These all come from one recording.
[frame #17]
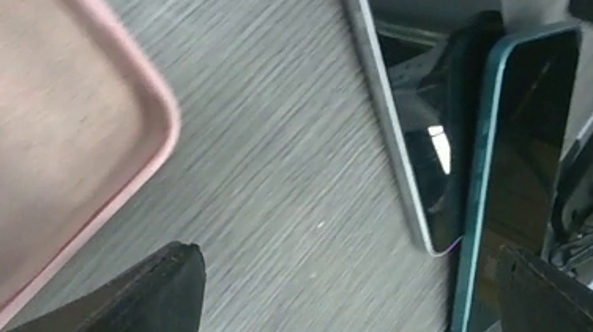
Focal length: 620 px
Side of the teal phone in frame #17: right.
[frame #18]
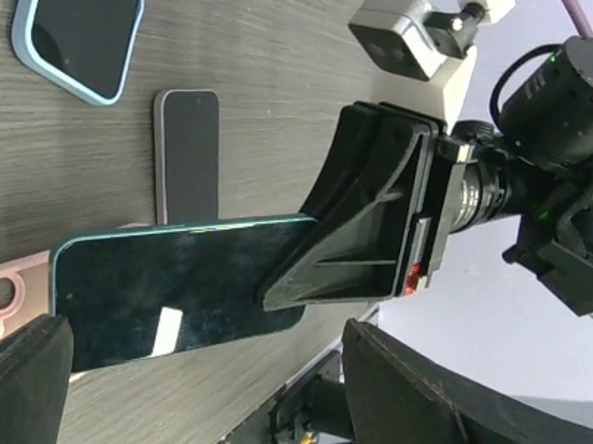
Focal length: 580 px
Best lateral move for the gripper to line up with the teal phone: left.
